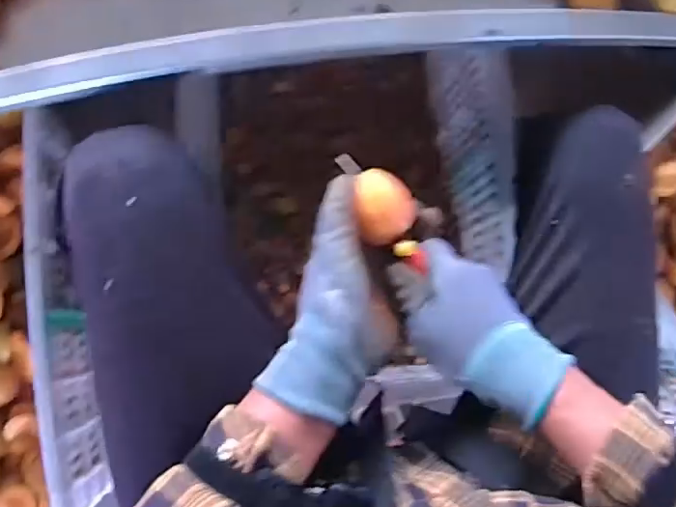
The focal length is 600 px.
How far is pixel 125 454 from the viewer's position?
0.39 m

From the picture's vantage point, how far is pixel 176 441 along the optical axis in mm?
374

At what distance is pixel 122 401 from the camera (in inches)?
15.02

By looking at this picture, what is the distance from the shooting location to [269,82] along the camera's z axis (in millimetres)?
866

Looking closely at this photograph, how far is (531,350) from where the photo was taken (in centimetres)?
37.1

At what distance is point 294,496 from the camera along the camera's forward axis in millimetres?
351

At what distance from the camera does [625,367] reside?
0.43m

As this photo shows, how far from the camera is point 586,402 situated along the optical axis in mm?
351

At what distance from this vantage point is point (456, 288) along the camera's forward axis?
39.4 cm
